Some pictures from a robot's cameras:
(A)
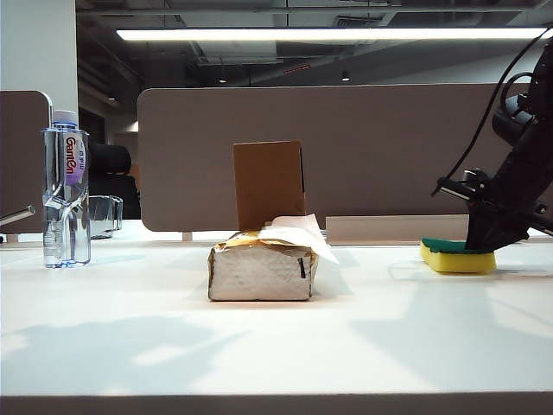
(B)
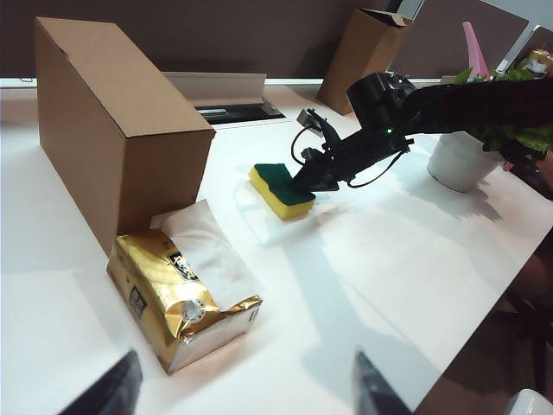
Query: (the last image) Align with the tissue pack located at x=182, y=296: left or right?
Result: left
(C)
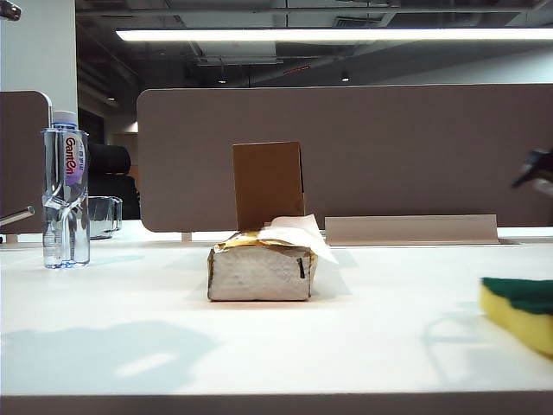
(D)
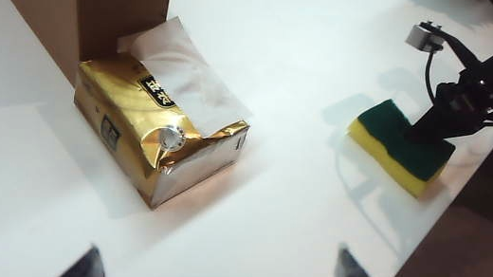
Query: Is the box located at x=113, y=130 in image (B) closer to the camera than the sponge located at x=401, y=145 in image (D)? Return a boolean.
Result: True
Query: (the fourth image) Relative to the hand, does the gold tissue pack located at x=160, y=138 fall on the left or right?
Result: left
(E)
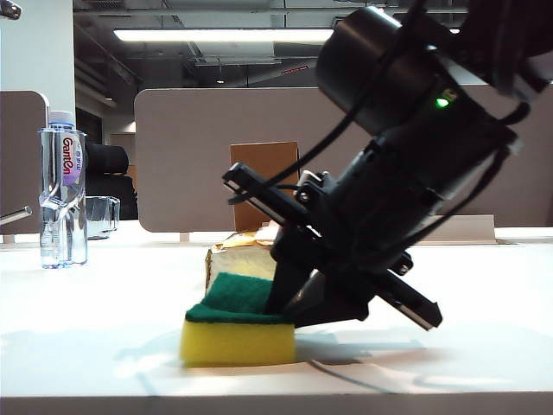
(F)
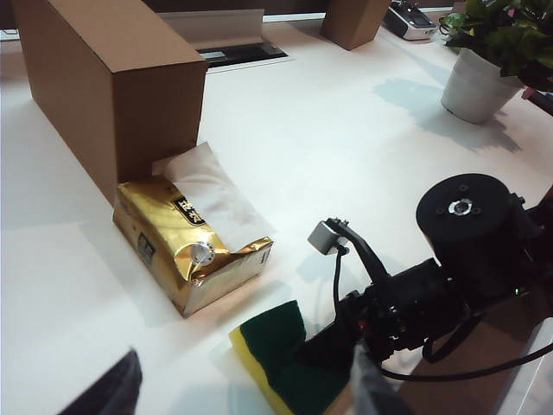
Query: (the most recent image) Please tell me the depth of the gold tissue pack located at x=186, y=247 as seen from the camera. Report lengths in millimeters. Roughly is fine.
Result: 353
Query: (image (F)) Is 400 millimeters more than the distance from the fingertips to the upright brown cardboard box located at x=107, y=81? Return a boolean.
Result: True
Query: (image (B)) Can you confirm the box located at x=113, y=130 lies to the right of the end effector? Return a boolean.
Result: False
